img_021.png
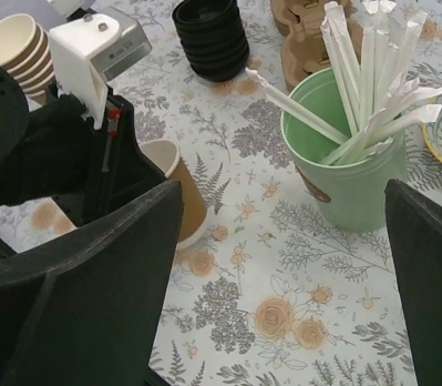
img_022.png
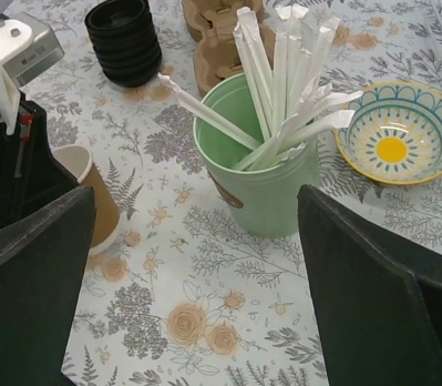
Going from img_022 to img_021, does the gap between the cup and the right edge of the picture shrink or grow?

shrink

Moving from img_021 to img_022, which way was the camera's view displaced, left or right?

right

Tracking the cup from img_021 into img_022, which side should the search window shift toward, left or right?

left

